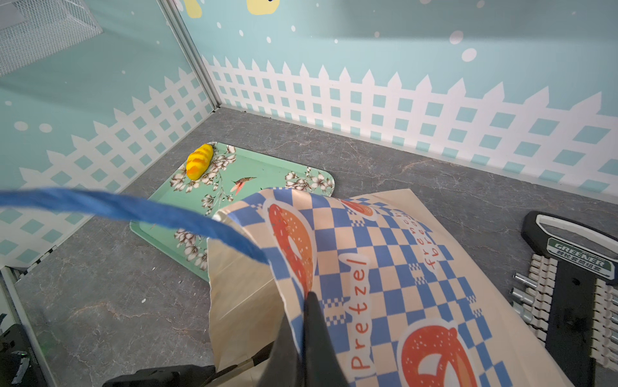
depth check: the point at 287,61 beyond the point at 128,323?
(A) No
(B) Yes
Answer:
B
Give the depth of the point at 421,181 relative to the camera.
(A) 6 centimeters
(B) 23 centimeters
(C) 47 centimeters
(D) 12 centimeters
Answer:
C
Find the depth of the point at 555,295.
(A) 31 centimeters
(B) 16 centimeters
Answer:
A
Under 20 centimeters from the camera, the point at 122,337?
(A) No
(B) Yes
Answer:
A
Any idea how far the point at 555,295 is from the point at 287,61?
(A) 40 centimeters
(B) 67 centimeters
Answer:
B
Tell me how far into the scene the point at 207,166 sits, measured from the camera.
(A) 108 centimeters
(B) 61 centimeters
Answer:
B
How far back from the lens is the point at 414,108?
(A) 84 centimeters
(B) 49 centimeters
(C) 142 centimeters
Answer:
B
Next, the distance between the point at 421,181 and the point at 414,108.
(A) 16 centimeters
(B) 26 centimeters
(C) 45 centimeters
(D) 76 centimeters
Answer:
A
